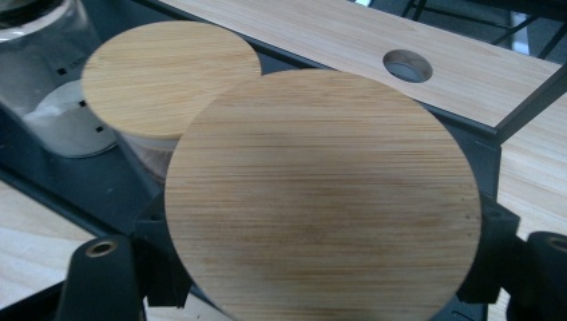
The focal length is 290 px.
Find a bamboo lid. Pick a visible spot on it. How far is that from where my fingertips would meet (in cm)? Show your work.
Where the fingertips would meet: pixel (306, 177), depth ≈ 11.2 cm
Bamboo lid: pixel (321, 194), depth ≈ 5.6 cm
Forward = object depth - fingertip depth = 5.6 - 11.2 = -5.6 cm
Right of the fingertips ≈ -0.1 cm
Down from the fingertips ≈ 0.0 cm
Total distance = sqrt(forward^2 + right^2 + down^2) = sqrt((-5.6)^2 + (-0.1)^2 + 0.0^2) = 5.6 cm
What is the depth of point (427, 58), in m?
0.299
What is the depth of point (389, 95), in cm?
7.0
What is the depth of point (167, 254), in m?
0.072
